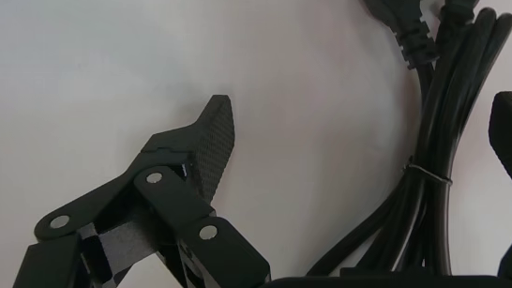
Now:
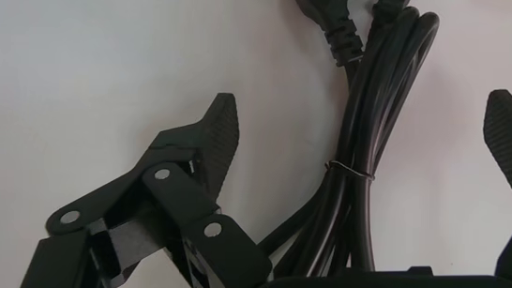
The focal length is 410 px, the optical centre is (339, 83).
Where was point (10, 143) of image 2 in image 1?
[96, 144]
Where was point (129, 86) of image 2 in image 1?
[205, 89]
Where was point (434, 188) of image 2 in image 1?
[503, 194]
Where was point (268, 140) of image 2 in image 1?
[338, 143]
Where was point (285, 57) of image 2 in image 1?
[353, 60]
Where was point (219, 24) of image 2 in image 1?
[290, 28]
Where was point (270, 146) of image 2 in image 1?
[340, 150]
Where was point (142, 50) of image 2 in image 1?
[216, 53]
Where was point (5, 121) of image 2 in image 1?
[90, 123]
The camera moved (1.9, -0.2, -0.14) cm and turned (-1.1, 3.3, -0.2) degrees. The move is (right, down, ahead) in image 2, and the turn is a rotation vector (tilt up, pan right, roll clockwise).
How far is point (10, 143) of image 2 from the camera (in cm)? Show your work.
In image 1: (96, 144)
Lens distortion: small
With the camera's turn undone = (96, 144) rotated by (1.1, -3.3, 0.2) degrees = (63, 137)
Parallax in x = 63 - 10 = 53 px
Pixels from centre = 63 - 339 = -276 px
Depth = (focal length × move right - pixels from centre × move ahead) / parallax = (410 × 1.9 - (-276) × (-0.14)) / 53 = (779 - 38.64) / 53 = 740.36 / 53 = 14.0 cm
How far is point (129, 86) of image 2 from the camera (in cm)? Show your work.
In image 1: (205, 89)
Lens distortion: small
With the camera's turn undone = (205, 89) rotated by (1.1, -3.3, 0.2) degrees = (178, 81)
Parallax in x = 178 - 129 = 49 px
Pixels from centre = 178 - 339 = -161 px
Depth = (focal length × move right - pixels from centre × move ahead) / parallax = (410 × 1.9 - (-161) × (-0.14)) / 49 = (779 - 22.54) / 49 = 756.46 / 49 = 15.4 cm
